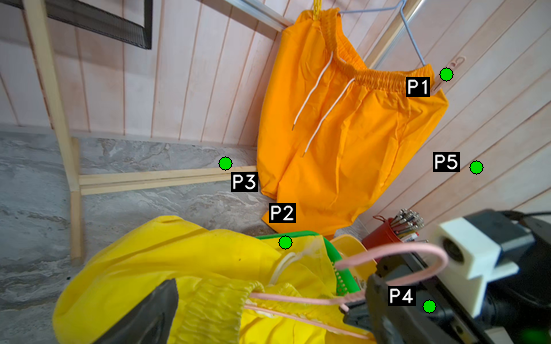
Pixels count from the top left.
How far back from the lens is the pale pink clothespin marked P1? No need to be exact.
36 centimeters

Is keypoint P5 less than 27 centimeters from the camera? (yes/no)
No

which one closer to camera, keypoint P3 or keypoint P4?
Keypoint P4

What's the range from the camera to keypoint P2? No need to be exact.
36 centimeters

